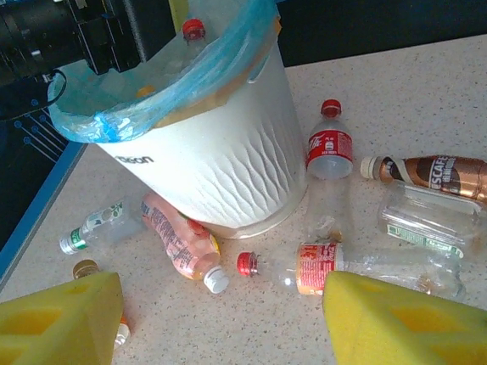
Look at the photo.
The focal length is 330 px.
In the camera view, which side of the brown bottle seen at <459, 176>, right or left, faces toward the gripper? left
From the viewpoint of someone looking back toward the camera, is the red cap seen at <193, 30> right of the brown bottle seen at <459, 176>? yes
